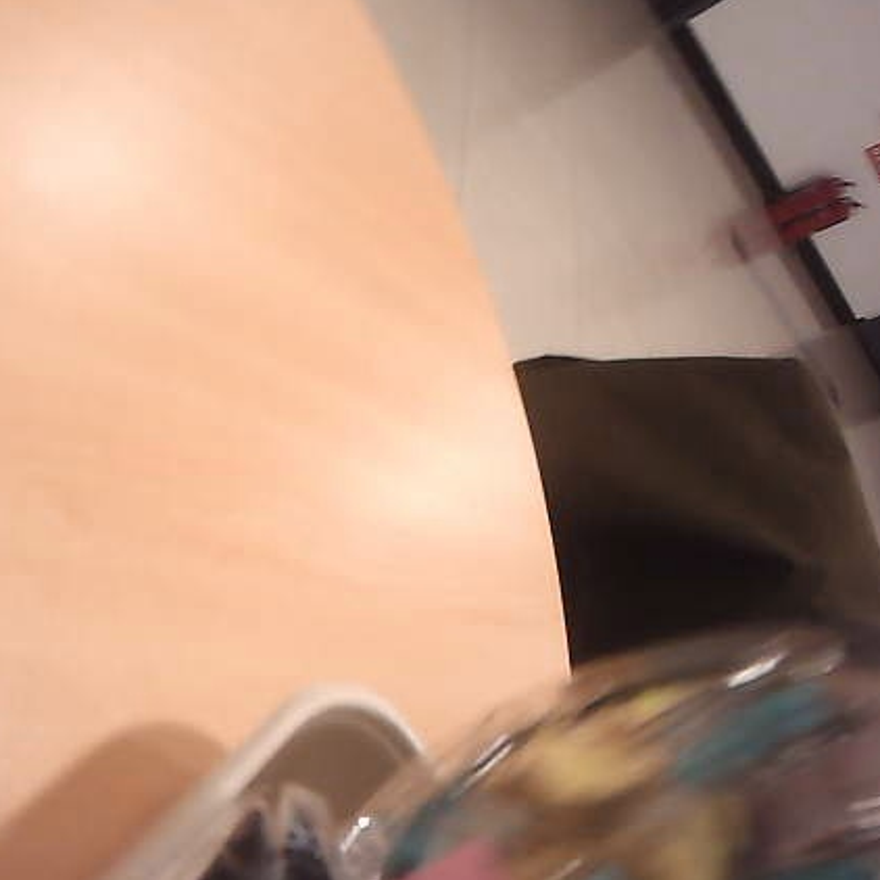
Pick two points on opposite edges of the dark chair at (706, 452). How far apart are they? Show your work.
True span ≈ 20.6 cm
Edge pixels: (703, 358), (712, 627)
Span in the image = sqrt((712 - 703)^2 + (627 - 358)^2) = 269 px
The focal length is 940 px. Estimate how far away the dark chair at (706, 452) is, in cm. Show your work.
Depth = focal length * true span / span in the image = 940 * 20.6 / 269 = 72.0 cm
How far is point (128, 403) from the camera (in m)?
0.27
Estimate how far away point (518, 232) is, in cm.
225.0
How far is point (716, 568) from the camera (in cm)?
64.7
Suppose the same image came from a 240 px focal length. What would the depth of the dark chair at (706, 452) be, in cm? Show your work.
Depth = focal length * true span / span in the image = 240 * 20.6 / 269 = 18.4 cm
